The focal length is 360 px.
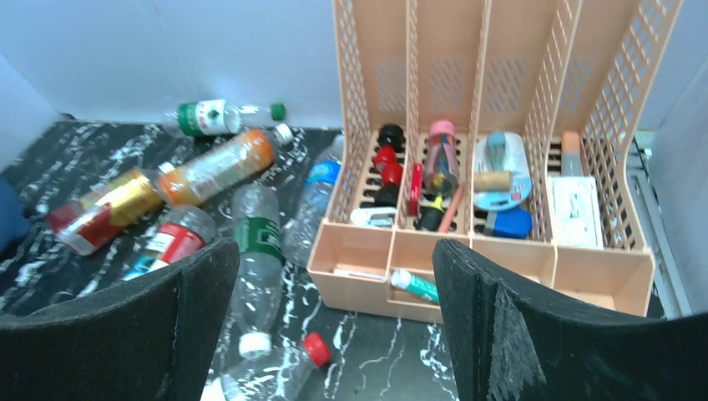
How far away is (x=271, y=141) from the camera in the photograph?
0.597 meters

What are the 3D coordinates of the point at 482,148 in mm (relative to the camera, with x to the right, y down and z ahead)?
(193, -84, 542)

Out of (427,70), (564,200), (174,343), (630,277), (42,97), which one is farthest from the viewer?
(42,97)

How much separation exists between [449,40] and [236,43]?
346 millimetres

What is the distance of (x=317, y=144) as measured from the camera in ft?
2.076

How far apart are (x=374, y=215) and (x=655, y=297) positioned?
334 mm

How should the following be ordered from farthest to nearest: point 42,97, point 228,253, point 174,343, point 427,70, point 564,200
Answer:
1. point 42,97
2. point 427,70
3. point 564,200
4. point 228,253
5. point 174,343

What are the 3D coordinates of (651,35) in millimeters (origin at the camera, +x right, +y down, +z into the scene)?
(300, -170, 362)

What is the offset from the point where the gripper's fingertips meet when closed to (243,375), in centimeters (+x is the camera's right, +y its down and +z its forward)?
(-9.8, 14.7, 19.5)

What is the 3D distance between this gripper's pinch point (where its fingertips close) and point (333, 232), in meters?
0.266

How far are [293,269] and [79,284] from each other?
1.035 feet

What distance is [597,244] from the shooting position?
379mm

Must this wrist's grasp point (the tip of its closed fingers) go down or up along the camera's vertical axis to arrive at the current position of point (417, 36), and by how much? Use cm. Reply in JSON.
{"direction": "up", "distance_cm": 24.2}

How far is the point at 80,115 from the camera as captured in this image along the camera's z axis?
814 millimetres

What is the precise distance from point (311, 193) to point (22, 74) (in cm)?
74.8

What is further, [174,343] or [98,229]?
[98,229]

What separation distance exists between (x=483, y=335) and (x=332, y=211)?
0.342 m

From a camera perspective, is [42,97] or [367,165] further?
[42,97]

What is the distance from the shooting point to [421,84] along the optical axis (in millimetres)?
534

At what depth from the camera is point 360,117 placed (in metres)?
0.534

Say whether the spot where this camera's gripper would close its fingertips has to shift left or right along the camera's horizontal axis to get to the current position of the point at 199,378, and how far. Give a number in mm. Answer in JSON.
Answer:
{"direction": "left", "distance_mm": 40}

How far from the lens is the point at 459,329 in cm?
11.6

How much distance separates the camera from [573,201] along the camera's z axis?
1.334 feet

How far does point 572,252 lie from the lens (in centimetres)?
34.7

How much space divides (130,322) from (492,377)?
0.086 metres

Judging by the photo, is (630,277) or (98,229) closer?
(630,277)

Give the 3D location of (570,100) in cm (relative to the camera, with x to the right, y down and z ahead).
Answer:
(30.1, -14.4, 50.0)
